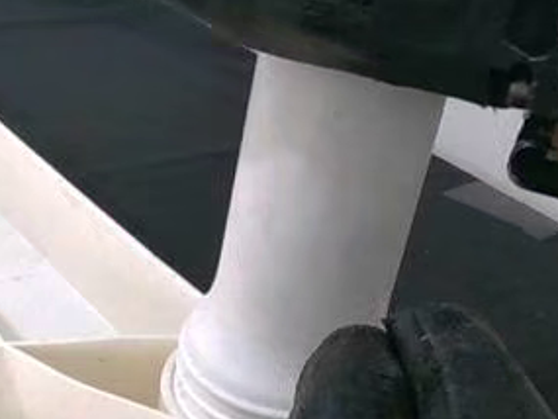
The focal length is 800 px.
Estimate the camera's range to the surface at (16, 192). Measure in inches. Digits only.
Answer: 10.9
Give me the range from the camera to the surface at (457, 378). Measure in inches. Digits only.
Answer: 2.8
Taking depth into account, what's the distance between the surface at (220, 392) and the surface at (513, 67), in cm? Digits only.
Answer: 8.6
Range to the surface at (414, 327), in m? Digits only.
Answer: 0.088
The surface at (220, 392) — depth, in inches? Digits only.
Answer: 6.0
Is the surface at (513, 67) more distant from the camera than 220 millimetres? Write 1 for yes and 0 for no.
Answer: 0
